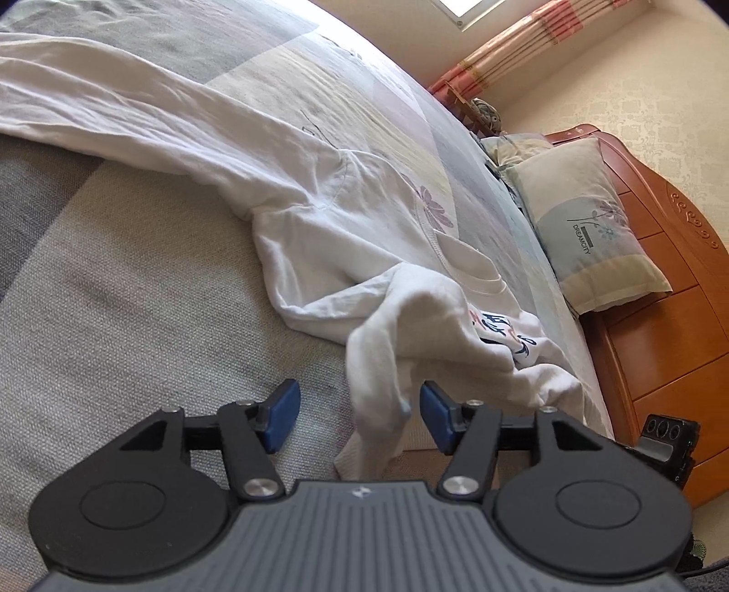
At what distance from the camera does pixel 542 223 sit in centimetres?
96.4

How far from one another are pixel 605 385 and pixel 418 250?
0.84 meters

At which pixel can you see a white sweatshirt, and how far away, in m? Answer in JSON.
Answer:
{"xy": [319, 228], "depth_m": 0.196}

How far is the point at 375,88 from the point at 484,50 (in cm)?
191.3

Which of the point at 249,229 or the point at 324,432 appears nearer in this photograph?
the point at 324,432

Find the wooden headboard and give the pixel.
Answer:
[660, 341]

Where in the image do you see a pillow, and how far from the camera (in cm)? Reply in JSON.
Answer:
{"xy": [588, 228], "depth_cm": 82.3}

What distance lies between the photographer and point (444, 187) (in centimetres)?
48.6

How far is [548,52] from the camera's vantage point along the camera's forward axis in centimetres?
164.1

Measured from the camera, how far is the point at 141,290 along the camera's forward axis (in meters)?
0.12

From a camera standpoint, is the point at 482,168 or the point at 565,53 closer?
the point at 482,168

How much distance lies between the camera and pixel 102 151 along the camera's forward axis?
0.12 m

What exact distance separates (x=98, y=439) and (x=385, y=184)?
0.994 ft

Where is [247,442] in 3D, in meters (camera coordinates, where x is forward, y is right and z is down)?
(0.076, -0.028, 0.033)

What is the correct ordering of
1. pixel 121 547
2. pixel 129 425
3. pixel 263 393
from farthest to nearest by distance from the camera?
1. pixel 263 393
2. pixel 129 425
3. pixel 121 547

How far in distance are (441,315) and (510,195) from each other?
1149 mm

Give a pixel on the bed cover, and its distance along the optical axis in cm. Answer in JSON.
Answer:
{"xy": [114, 319], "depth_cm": 11.1}

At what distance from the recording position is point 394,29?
67.30 inches

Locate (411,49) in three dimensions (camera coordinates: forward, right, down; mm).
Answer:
(1819, 344, -1766)

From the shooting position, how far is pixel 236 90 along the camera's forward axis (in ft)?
0.79

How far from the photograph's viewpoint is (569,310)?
0.84 metres
